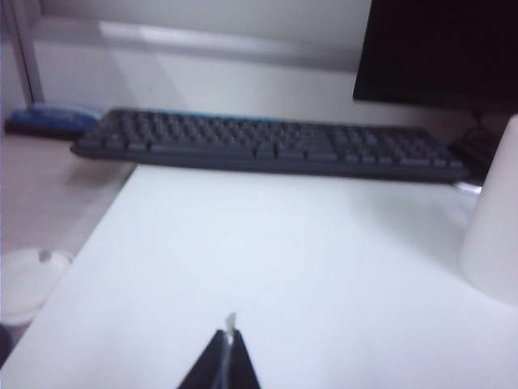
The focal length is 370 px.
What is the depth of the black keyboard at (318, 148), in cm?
42.9
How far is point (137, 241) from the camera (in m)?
0.298
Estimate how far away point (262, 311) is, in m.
0.248
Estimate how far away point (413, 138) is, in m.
0.486
